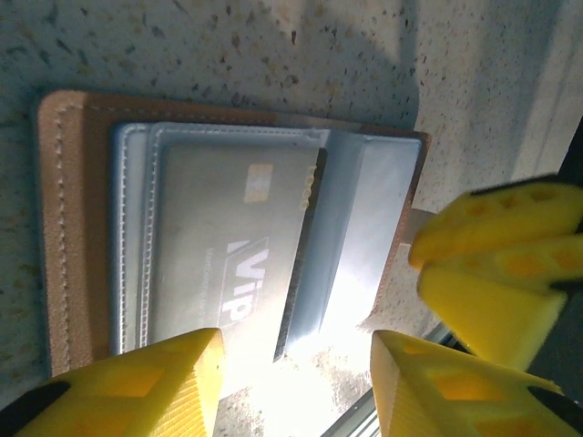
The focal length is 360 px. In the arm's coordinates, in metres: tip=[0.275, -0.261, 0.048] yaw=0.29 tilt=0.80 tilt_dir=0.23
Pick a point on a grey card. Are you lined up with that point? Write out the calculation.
Grey card: at (228, 237)
Where the gripper would land if it went straight down: (231, 296)
Offset right in the image ≈ 0.001 m
Offset up in the image ≈ 0.022 m
Image right, in the arm's axes = (cos(yaw), sin(yaw)) = (cos(0.29), sin(0.29)) = (0.958, 0.286)
Image up, in the arm's axes = (-sin(yaw), cos(yaw)) = (-0.286, 0.958)
Move = offset right · image right + offset up · image up = 0.001 · (0.958, 0.286) + 0.022 · (-0.286, 0.958) = (-0.005, 0.021) m
Target = tip + move = (0.275, -0.261) + (-0.005, 0.021) = (0.270, -0.240) m
Length of the move = √((-0.005)² + 0.021²) = 0.022 m
Lined up (within 0.02 m)? 0.022 ≥ 0.02, so no
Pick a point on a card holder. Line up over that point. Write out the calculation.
Card holder: at (82, 228)
Where the gripper would land if it went straight down: (231, 296)
Offset right in the image ≈ -0.032 m
Offset up in the image ≈ 0.037 m
Image right, in the arm's axes = (cos(yaw), sin(yaw)) = (cos(0.29), sin(0.29)) = (0.958, 0.286)
Image up, in the arm's axes = (-sin(yaw), cos(yaw)) = (-0.286, 0.958)
Move = offset right · image right + offset up · image up = -0.032 · (0.958, 0.286) + 0.037 · (-0.286, 0.958) = (-0.041, 0.026) m
Target = tip + move = (0.275, -0.261) + (-0.041, 0.026) = (0.234, -0.235) m
Length of the move = √((-0.041)² + 0.026²) = 0.049 m
Lined up before the move (within 0.02 m)? 0.049 ≥ 0.02, so no
